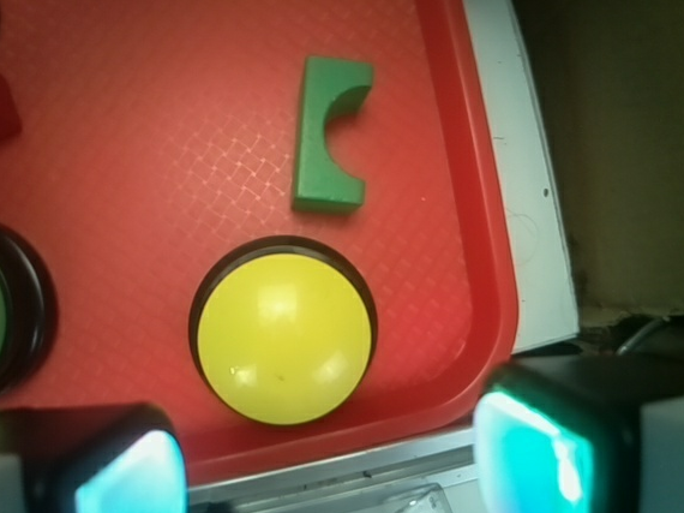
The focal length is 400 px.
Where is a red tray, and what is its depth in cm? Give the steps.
Position in the image: (149, 163)
Endpoints: (24, 236), (505, 236)
Span in the image = 505 - 24 = 481 px
True span: about 23.1 cm
Depth = focal length * true span / span in the image = 400 * 23.1 / 481 = 19.2 cm
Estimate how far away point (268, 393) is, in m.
0.15
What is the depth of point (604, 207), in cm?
19.8
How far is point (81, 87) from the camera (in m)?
0.18
